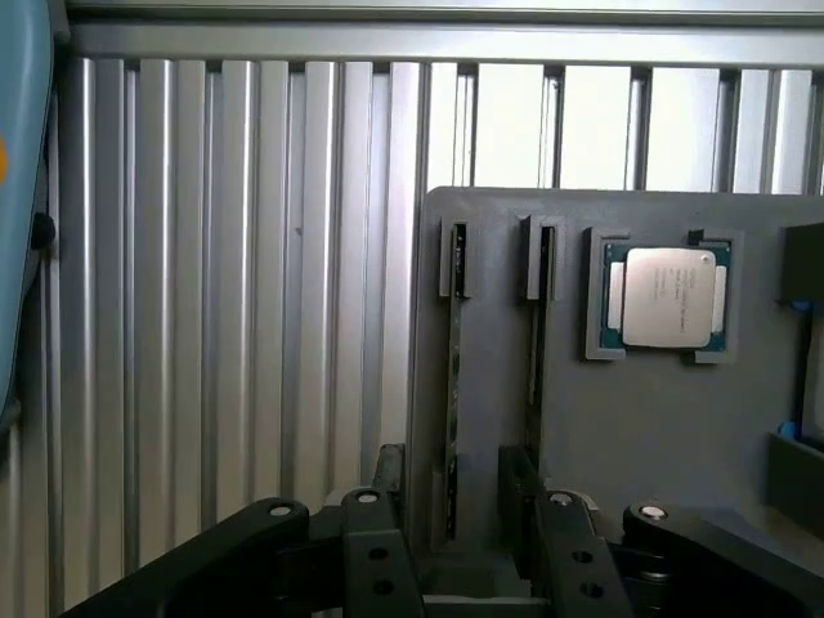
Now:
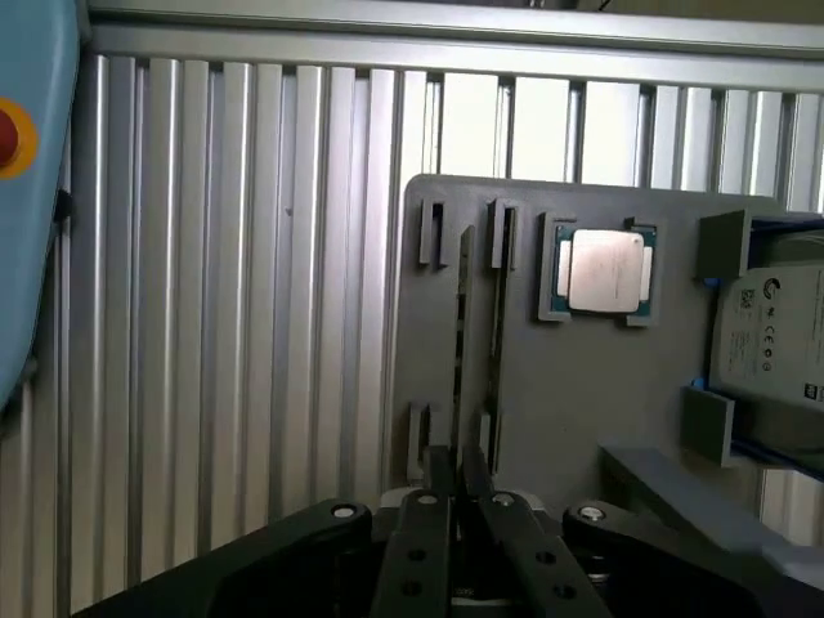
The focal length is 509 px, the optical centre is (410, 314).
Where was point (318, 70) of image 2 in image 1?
[330, 65]
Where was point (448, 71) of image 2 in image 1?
[483, 61]
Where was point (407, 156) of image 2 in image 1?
[435, 162]
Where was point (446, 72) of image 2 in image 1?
[480, 63]
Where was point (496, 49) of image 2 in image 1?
[541, 33]
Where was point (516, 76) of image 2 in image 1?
[566, 65]
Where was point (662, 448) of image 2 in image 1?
[741, 508]
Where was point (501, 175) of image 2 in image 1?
[546, 184]
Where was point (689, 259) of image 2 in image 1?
[778, 282]
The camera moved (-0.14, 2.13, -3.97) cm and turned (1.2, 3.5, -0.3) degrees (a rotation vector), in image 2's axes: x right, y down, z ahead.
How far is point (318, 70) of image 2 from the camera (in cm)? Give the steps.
Match in image 1: (330, 65)
Lens distortion: small
Corrected for the turn = (330, 65) rotated by (-1.2, -3.5, 0.3) degrees = (300, 75)
Parallax in x = 300 − 318 = -18 px
Pixels from centre = 300 − 410 = -110 px
Depth = (focal length × move right − pixels from centre × move ahead) ÷ parallax = (509 × (-0.14) − (-110) × (-3.97)) ÷ (-18) = (-71.26 − 436.7) ÷ (-18) = -507.96 ÷ (-18) = 28.2 cm
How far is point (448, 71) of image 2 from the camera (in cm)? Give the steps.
Match in image 1: (483, 61)
Lens distortion: small
Corrected for the turn = (483, 61) rotated by (-1.2, -3.5, 0.3) degrees = (452, 76)
Parallax in y = 76 − 71 = 5 px, too small to triangulate
Depth ≈ 27.9 cm
